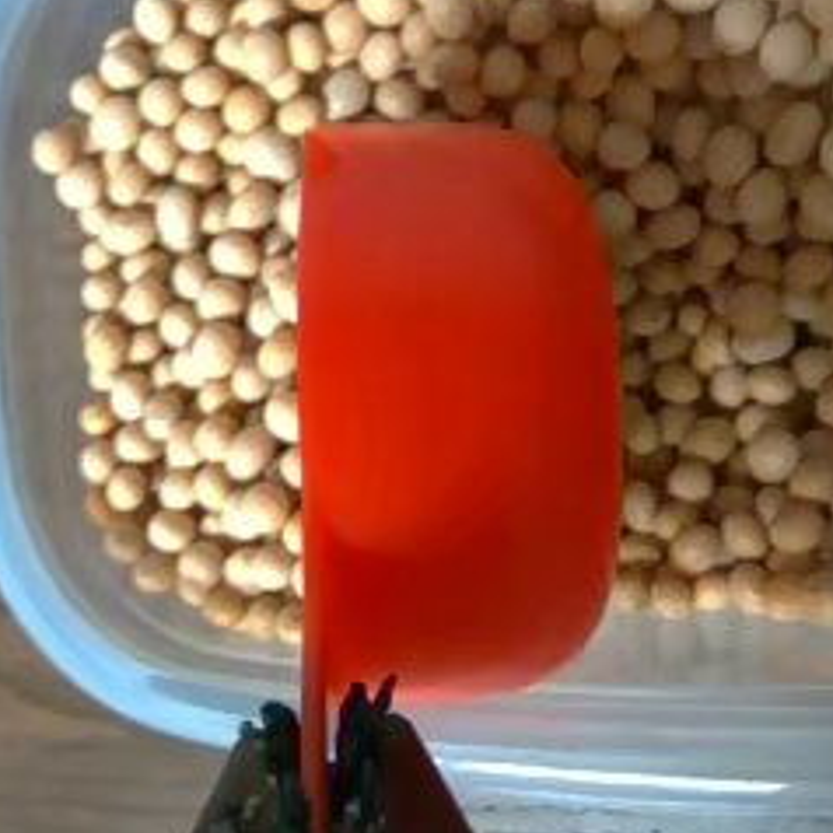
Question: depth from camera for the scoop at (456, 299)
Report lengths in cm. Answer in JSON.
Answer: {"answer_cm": 11.0}

